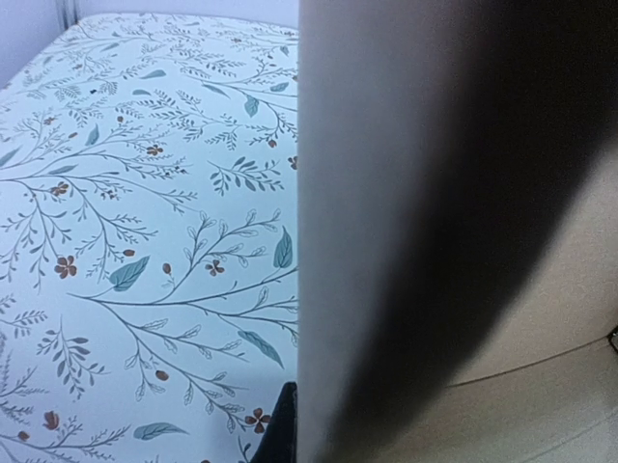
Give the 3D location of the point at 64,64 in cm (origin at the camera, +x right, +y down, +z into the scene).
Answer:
(-31.8, -21.4, 31.6)

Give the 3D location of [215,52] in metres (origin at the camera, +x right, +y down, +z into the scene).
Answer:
(-0.118, -0.228, 0.379)

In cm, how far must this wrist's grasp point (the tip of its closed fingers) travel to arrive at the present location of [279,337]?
10.9

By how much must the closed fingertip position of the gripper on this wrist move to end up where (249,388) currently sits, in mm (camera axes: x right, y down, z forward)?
(-33, 43, 83)

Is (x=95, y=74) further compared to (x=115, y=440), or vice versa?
(x=95, y=74)

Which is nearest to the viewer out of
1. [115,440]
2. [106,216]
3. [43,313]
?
[115,440]

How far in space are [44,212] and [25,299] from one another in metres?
0.074

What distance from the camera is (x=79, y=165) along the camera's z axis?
0.773ft

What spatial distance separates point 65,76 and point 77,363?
0.343 m

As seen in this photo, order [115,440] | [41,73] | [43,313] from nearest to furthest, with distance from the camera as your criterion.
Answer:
1. [115,440]
2. [43,313]
3. [41,73]

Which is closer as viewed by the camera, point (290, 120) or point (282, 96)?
point (290, 120)

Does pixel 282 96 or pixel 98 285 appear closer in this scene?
pixel 98 285

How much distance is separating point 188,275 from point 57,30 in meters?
0.551

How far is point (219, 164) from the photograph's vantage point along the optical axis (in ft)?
0.881

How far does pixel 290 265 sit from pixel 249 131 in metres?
0.144

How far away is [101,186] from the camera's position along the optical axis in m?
0.230

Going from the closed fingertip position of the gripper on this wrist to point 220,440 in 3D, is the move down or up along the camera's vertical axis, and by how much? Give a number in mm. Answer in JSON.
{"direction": "down", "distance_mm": 68}

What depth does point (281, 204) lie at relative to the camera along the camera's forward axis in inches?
10.19

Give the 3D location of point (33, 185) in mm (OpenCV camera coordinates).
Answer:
(-233, -35, 213)

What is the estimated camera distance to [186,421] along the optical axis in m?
0.156

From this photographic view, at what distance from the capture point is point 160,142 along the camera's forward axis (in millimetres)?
270

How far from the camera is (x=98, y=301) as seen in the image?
181 millimetres

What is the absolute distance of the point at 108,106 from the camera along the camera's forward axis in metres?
0.284

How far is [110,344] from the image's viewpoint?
169 millimetres

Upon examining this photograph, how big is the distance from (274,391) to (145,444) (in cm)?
8.4
